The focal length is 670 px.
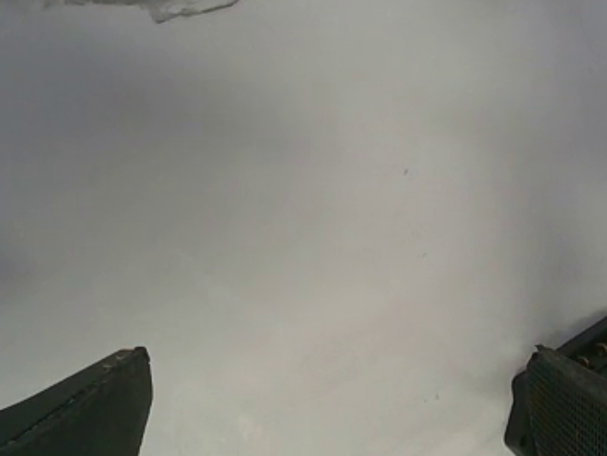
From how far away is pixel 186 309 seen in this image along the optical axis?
200mm

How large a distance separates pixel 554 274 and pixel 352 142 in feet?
0.456

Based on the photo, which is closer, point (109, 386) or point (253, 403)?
point (109, 386)

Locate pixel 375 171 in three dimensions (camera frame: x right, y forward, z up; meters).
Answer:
(0.027, 0.244, 0.020)

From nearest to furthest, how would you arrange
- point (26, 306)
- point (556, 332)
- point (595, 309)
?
point (26, 306) < point (556, 332) < point (595, 309)

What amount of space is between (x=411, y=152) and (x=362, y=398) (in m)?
0.094

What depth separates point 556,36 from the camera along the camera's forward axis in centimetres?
31.0

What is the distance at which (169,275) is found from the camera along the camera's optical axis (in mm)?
196

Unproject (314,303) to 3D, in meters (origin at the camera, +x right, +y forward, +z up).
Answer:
(0.004, 0.227, -0.026)

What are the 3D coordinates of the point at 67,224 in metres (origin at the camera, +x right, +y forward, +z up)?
(-0.062, 0.179, 0.001)

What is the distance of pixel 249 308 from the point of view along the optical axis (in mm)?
213

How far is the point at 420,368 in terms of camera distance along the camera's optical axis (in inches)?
10.19

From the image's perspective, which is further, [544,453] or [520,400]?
[520,400]

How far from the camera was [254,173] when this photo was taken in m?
0.213

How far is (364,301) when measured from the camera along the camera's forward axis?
241mm

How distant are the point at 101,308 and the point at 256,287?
1.97 inches

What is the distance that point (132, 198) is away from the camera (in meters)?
0.190

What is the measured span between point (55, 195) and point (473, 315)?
17.5 centimetres

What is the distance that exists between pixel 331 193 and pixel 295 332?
0.160 ft

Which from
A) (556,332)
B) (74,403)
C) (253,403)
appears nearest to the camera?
(74,403)

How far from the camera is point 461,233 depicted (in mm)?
272

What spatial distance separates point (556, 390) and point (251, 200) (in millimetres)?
117

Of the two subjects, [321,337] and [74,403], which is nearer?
[74,403]
